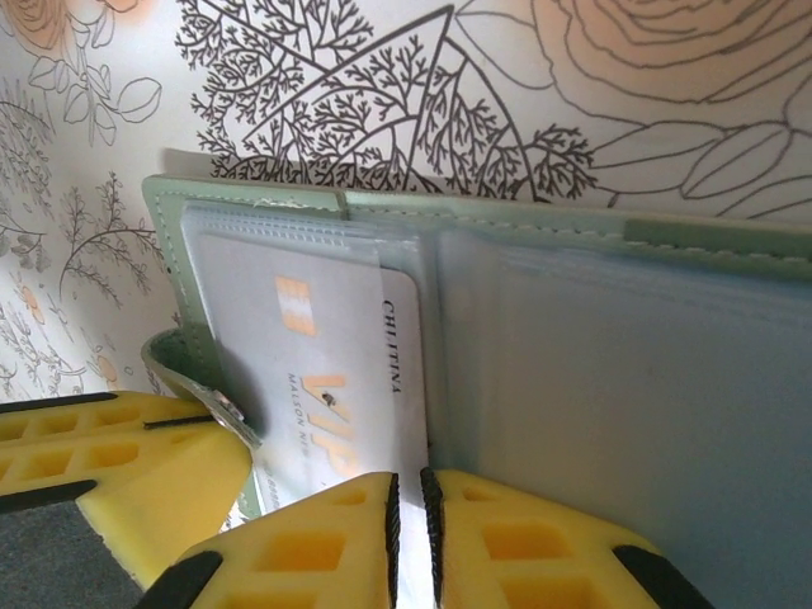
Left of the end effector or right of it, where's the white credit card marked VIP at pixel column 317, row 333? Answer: Left
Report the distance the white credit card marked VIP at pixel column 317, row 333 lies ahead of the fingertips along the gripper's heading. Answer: ~1.2 cm
